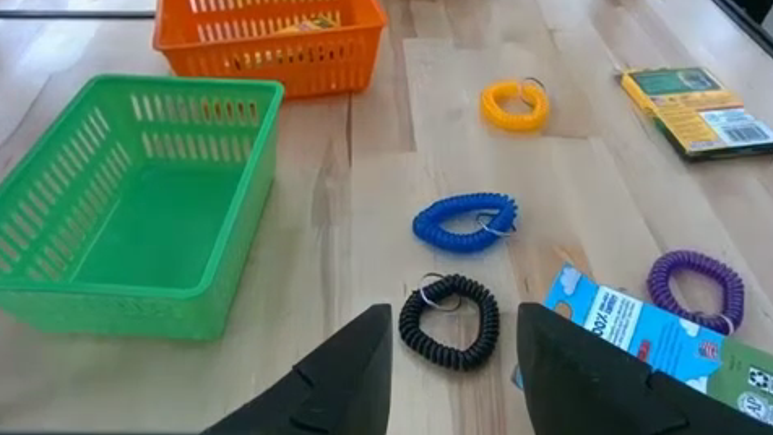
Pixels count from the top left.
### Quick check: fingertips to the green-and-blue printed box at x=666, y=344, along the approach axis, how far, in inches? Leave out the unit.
3.9

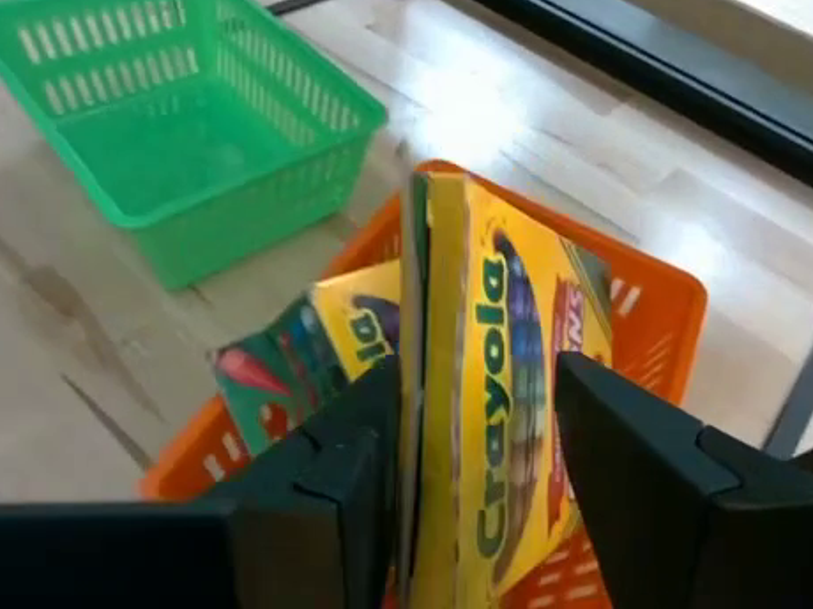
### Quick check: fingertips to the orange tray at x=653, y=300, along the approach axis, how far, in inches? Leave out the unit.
3.6

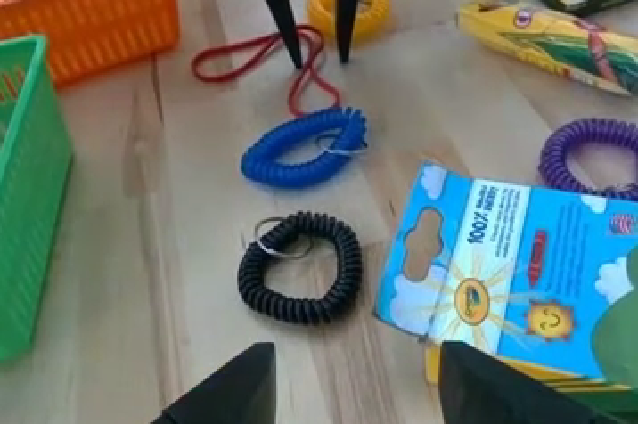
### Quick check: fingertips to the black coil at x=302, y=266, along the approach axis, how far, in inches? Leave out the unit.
4.7

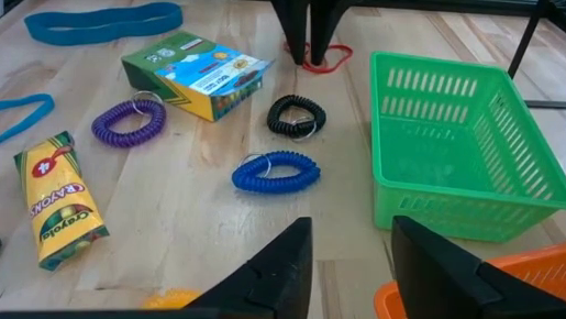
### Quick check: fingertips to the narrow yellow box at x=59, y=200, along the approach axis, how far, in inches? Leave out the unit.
3.4

